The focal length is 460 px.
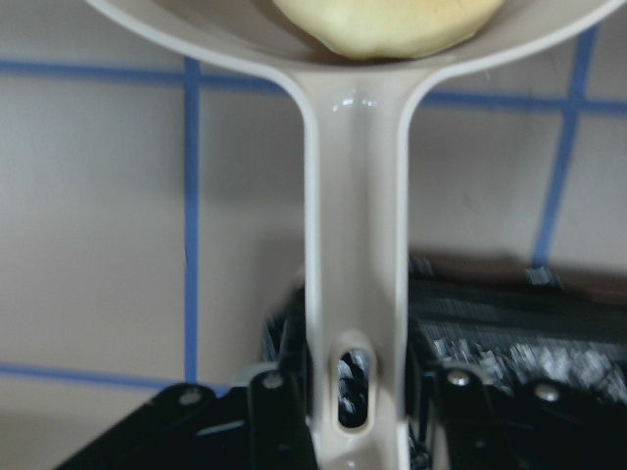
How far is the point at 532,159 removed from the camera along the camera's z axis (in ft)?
0.952

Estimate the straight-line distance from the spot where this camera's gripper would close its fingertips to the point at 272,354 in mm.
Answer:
185

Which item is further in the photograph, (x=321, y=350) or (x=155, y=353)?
(x=155, y=353)

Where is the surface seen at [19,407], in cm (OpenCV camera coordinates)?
(-23.8, 13.7, 35.9)

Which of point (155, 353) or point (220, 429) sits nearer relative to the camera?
point (220, 429)

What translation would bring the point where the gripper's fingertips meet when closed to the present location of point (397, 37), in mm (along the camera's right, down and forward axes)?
(15, -108, 2)

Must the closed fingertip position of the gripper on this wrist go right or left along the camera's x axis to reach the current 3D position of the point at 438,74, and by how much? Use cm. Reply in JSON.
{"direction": "right", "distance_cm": 2.3}

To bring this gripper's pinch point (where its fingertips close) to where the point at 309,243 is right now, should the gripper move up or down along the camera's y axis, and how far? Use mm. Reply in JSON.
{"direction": "up", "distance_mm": 36}

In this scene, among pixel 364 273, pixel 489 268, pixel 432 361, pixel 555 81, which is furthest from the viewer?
pixel 489 268

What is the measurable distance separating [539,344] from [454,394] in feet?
0.640

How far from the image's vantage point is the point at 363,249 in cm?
14.6

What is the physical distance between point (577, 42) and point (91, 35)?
0.295m

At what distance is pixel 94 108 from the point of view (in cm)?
29.5

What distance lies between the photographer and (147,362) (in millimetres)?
342

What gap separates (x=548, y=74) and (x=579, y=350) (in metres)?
0.166

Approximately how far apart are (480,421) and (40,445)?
1.316ft

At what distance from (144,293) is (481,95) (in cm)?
26.3

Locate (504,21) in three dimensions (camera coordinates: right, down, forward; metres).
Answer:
(0.067, -0.078, 0.168)

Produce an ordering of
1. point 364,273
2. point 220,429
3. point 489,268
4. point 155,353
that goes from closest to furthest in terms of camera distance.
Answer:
point 220,429 → point 364,273 → point 489,268 → point 155,353

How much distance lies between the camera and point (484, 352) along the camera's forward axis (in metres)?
0.274

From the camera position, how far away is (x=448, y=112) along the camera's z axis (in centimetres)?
28.5

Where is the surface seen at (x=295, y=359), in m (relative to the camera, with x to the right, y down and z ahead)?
(-0.007, 0.035, 0.127)

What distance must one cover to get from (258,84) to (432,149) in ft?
0.384

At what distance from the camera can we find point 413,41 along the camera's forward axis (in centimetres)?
16.2

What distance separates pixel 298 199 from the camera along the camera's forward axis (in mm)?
304

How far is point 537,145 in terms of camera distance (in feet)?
0.944

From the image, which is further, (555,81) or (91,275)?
(91,275)
